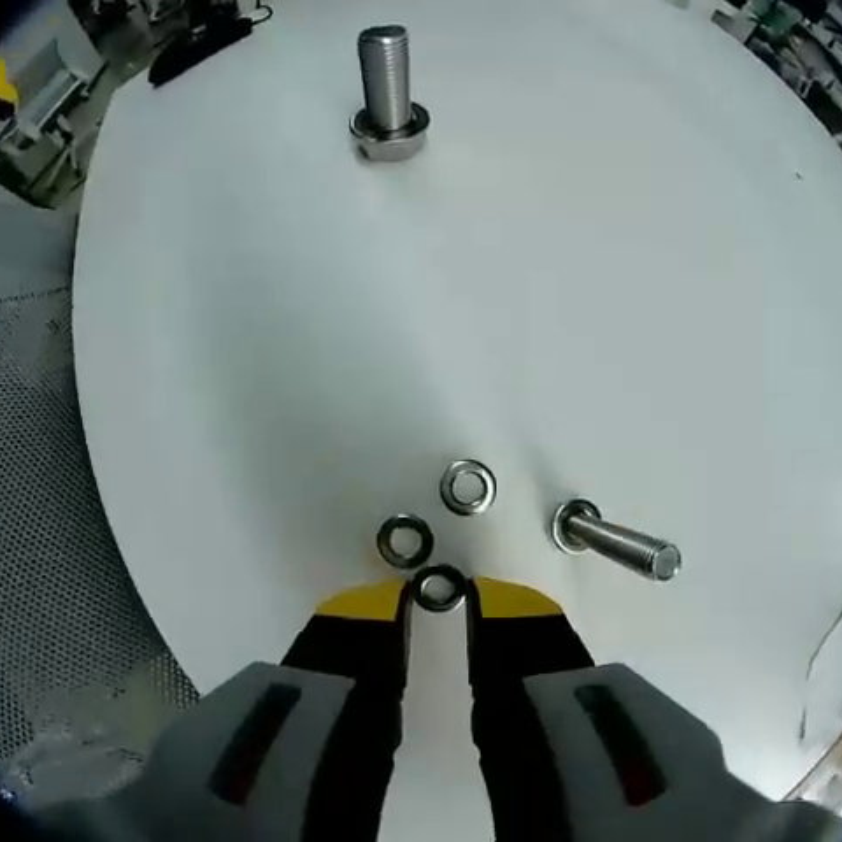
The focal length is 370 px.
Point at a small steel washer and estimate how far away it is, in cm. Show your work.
Location: (462, 469)
Endpoints: (441, 487), (495, 487)
Size in the image = 495 - 441 = 54 px
Actual size: about 1.9 cm
Depth = focal length * actual size / size in the image = 370 * 1.9 / 54 = 13.0 cm
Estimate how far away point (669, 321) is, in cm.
13.3
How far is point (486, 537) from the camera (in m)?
0.124
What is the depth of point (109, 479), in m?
0.126
